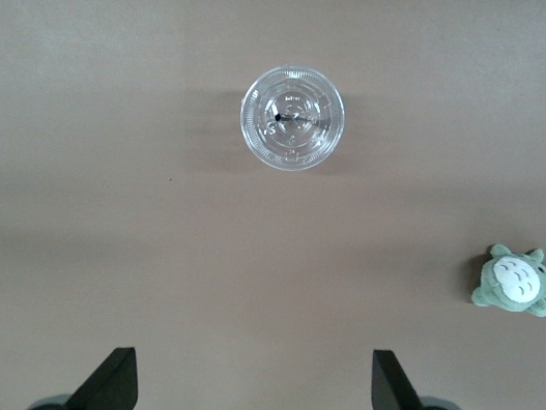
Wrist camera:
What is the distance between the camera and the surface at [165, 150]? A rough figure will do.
Around 0.53 meters.
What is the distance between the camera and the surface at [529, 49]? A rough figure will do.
Around 0.49 meters.
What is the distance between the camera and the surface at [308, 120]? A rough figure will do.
Around 0.38 meters.
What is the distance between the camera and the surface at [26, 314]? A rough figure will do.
Around 0.60 meters.
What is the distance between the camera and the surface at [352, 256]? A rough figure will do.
Around 0.57 meters.
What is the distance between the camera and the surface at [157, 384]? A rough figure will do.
Around 0.63 meters.
